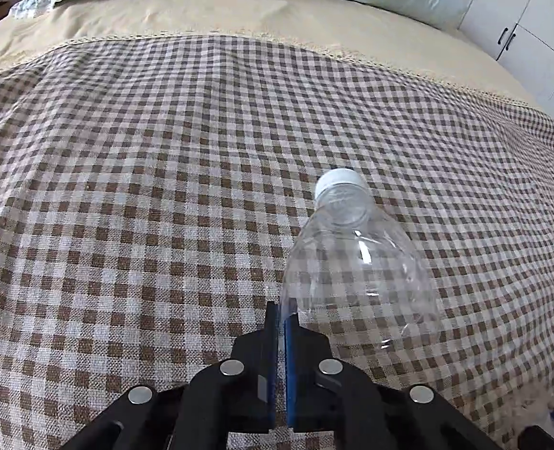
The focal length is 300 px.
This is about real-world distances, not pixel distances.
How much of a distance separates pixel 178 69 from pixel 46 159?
0.15m

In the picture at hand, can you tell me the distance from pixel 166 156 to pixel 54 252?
8.4 cm

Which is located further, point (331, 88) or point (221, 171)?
point (331, 88)

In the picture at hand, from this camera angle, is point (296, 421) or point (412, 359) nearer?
point (296, 421)

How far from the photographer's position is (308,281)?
0.13m

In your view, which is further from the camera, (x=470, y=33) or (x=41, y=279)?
(x=470, y=33)

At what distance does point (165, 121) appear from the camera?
18.3 cm

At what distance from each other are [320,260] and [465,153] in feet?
0.74

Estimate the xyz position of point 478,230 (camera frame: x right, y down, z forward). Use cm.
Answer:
(15.6, 0.3, 19.0)

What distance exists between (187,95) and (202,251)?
0.465 feet

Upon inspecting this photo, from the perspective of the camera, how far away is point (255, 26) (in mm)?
346

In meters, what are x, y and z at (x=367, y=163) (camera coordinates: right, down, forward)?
(0.065, -0.045, 0.203)

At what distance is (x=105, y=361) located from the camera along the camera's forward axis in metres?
0.09

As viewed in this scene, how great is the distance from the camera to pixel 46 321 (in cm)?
8.9

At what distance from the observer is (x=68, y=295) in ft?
0.33

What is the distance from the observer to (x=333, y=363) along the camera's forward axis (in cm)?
7.7

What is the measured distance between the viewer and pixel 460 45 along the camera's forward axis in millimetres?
677

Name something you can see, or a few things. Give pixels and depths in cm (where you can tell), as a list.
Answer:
- bed [92, 178]: 13.8 cm
- clear bottle [355, 269]
